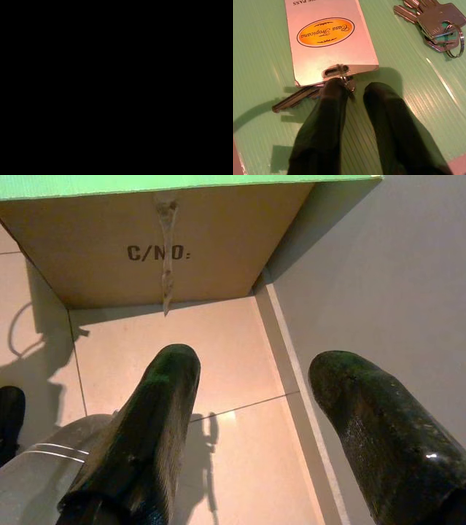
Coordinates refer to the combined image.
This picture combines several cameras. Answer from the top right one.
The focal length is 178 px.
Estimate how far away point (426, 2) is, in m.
0.125
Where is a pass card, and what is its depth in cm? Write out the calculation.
Position in the image: (328, 30)
Edge pixels: (289, 38), (364, 19)
Size in pixels = √((364 - 289)² + (38 - 19)²) = 77 px
True size ≈ 5.3 cm
Depth = focal length · true size / size in pixels = 178 · 5.3 / 77 = 12.3 cm
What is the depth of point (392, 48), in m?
0.124
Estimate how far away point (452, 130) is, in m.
0.107
